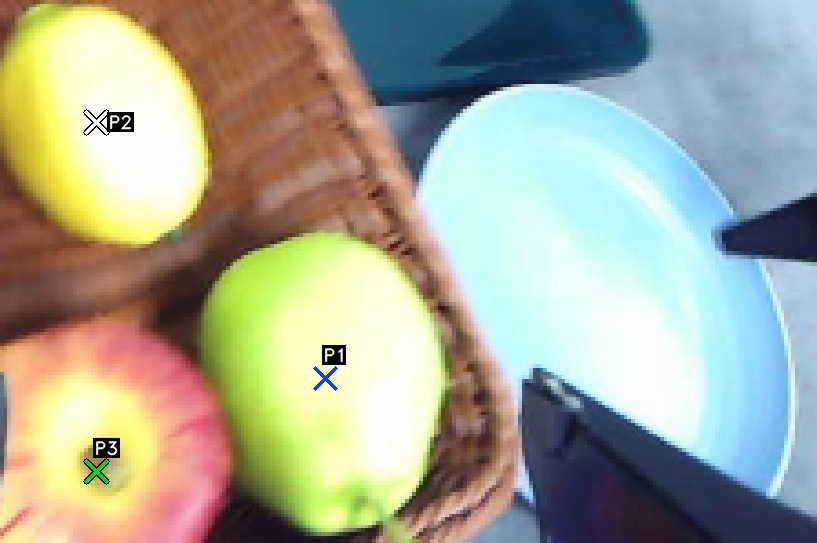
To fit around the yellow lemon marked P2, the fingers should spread 7.5 centimeters.
